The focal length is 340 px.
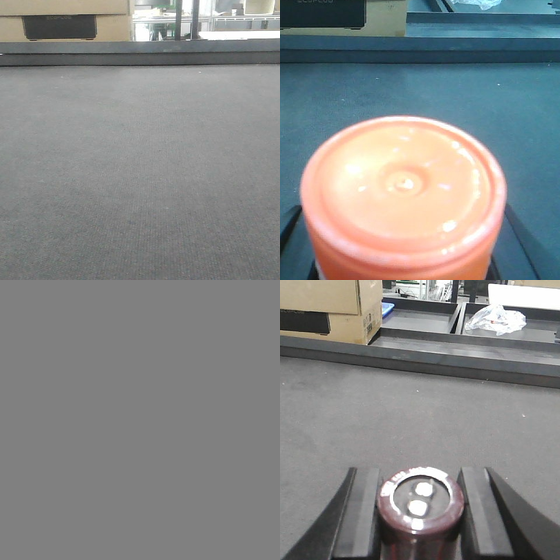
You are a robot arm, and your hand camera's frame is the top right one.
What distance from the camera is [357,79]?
821 millimetres

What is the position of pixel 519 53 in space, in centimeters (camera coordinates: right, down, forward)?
(28.3, -24.7, 99.6)

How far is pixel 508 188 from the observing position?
1.987ft

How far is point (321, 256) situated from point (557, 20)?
134.4 cm

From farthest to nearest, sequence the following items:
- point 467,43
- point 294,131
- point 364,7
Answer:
point 467,43
point 364,7
point 294,131

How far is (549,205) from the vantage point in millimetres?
590

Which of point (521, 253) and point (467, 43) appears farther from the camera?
point (467, 43)

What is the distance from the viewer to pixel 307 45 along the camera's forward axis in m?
0.797

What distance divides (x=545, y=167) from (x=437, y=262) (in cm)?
63.0

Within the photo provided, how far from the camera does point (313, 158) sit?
0.308 ft

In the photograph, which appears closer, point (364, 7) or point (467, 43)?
point (364, 7)

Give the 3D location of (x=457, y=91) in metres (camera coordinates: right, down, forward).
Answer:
(0.090, -0.117, 0.830)

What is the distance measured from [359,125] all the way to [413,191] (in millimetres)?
29

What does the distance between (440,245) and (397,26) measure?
799 millimetres

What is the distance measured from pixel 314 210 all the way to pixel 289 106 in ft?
2.237

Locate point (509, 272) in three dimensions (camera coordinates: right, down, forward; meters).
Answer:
(0.021, 0.032, 0.085)

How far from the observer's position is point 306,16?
0.748 meters

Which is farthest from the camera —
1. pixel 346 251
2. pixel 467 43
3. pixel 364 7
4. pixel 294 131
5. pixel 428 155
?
pixel 467 43

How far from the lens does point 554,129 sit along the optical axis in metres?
0.760

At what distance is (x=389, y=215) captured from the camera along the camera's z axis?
0.080m

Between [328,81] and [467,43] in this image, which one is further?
[467,43]

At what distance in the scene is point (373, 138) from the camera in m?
0.099

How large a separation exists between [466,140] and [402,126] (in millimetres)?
19
